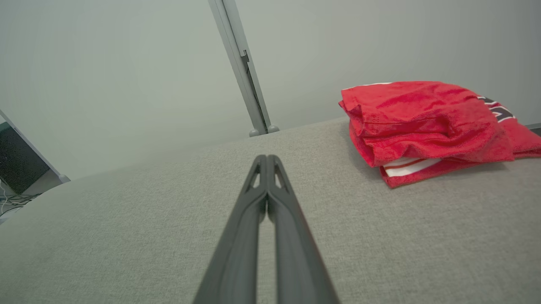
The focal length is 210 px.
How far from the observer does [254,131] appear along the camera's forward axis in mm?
764

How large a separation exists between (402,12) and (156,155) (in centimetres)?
97.2

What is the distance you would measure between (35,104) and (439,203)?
123.9 cm

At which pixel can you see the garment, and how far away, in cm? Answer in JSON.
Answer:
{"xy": [426, 122], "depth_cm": 22.3}

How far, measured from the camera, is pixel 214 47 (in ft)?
2.051

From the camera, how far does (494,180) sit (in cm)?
21.0

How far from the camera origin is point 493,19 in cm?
53.3

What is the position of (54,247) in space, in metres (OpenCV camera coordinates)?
(-0.331, 0.156, 0.303)

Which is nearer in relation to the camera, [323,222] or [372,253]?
[372,253]

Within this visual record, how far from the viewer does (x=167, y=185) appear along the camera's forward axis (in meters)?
0.371

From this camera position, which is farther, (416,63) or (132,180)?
(416,63)

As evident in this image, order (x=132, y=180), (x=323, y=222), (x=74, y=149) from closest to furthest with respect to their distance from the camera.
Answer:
(x=323, y=222) < (x=132, y=180) < (x=74, y=149)

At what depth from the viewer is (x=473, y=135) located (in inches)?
8.21

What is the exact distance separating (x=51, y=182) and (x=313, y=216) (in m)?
2.287

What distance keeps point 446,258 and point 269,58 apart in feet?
2.007

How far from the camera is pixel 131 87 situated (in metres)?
0.709

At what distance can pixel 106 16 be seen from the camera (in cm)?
59.3

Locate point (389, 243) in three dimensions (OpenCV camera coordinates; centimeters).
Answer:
(11.1, 8.8, 18.7)
